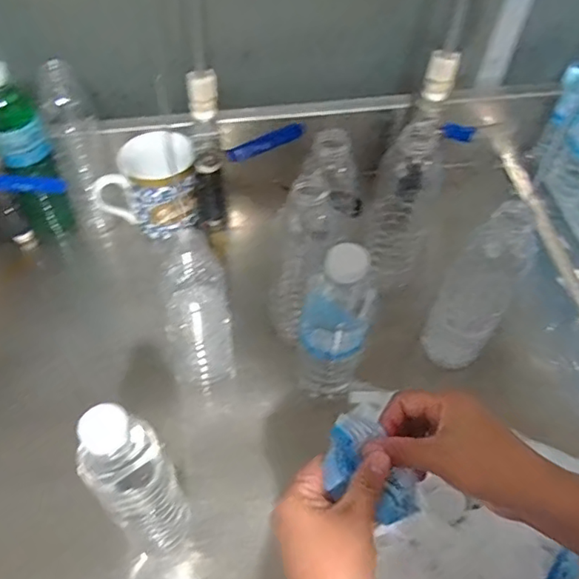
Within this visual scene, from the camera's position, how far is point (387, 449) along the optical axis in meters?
0.392

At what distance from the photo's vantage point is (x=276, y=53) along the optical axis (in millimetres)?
863

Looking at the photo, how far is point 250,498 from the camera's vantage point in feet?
1.708

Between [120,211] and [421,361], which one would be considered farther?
[120,211]

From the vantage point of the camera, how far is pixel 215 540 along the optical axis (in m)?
0.502

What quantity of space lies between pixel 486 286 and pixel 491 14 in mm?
395

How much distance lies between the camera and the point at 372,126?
0.760 metres

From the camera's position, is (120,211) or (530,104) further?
(530,104)

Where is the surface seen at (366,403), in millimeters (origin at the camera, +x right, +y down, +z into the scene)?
(76, 114, 560)

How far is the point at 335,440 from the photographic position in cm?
38.5

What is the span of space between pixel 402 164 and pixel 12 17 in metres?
0.537

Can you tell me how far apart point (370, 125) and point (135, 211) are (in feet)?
1.050

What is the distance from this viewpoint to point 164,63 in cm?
83.0

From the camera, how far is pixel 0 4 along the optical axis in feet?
2.298

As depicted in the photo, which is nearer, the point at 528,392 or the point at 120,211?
the point at 528,392

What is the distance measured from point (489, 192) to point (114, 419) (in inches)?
25.15

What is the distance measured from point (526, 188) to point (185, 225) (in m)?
0.461

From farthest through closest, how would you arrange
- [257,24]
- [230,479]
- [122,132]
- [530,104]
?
[257,24] > [530,104] > [122,132] > [230,479]

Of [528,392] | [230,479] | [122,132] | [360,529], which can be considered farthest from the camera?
[122,132]

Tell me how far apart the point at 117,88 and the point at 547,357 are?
0.663m

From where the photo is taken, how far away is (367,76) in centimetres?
84.2

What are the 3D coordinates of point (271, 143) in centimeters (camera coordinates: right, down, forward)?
(-2.1, -15.4, 62.0)

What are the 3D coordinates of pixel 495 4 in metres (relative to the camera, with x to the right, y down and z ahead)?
(0.240, -0.333, 0.732)
